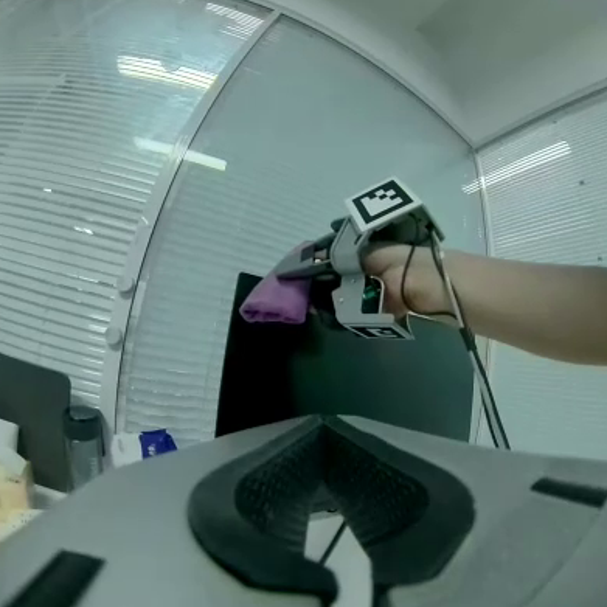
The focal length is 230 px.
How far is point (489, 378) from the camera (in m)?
0.90
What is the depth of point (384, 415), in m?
0.40
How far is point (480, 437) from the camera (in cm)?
84.8
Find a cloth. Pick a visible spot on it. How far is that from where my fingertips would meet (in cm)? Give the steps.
Where the fingertips would meet: pixel (339, 416), depth ≈ 11.0 cm
Cloth: pixel (275, 300), depth ≈ 29.4 cm
Forward = object depth - fingertip depth = 29.4 - 11.0 = 18.4 cm
Right of the fingertips ≈ -6.9 cm
Down from the fingertips ≈ -6.4 cm
Straight-line distance = √(forward² + right² + down²) = √(18.4² + (-6.9)² + (-6.4)²) = 20.7 cm
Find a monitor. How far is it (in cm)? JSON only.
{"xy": [294, 376], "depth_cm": 33.0}
